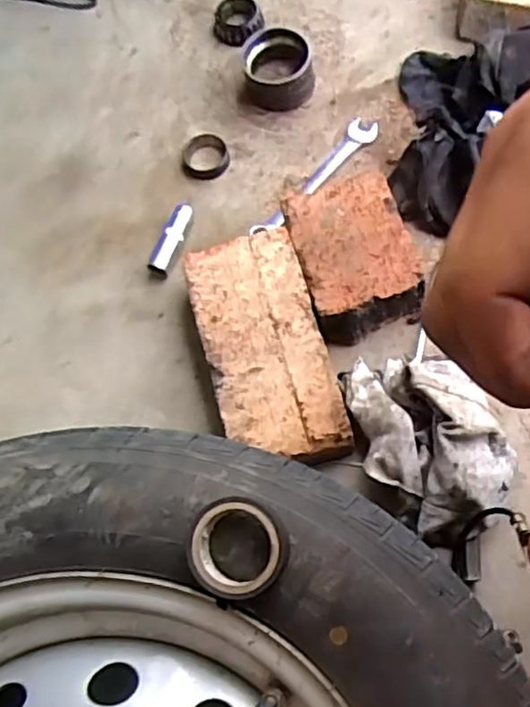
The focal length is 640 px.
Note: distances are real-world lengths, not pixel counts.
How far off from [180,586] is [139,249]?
0.427 meters

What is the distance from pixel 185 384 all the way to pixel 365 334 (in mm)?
186

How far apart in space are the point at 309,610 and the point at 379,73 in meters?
0.633

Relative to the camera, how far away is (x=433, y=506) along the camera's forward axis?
526 millimetres

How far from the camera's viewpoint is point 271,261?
63.4 cm

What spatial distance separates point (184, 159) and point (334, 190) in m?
0.192

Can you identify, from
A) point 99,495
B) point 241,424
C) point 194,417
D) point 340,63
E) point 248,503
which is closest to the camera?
point 248,503

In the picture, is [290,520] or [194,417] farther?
[194,417]

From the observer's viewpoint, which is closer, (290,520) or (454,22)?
(290,520)

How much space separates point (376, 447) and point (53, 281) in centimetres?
38.8

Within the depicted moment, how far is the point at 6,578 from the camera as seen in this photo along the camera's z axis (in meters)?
0.405

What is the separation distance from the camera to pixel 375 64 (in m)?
0.780

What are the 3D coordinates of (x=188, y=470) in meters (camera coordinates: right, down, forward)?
(-0.047, 0.076, 0.407)

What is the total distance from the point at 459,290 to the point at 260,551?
25.6 centimetres

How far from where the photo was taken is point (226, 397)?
0.590 m

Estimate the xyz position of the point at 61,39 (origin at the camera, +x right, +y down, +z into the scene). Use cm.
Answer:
(-22.9, -35.4, 85.7)

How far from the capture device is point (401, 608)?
0.345 meters

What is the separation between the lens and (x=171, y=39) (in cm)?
84.2

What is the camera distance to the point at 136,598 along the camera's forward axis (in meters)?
0.396

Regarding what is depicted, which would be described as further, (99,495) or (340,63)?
(340,63)

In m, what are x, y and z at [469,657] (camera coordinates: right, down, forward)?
(0.117, 0.176, 0.335)

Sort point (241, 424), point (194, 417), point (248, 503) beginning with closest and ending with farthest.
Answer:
1. point (248, 503)
2. point (241, 424)
3. point (194, 417)

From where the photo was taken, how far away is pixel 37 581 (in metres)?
0.403
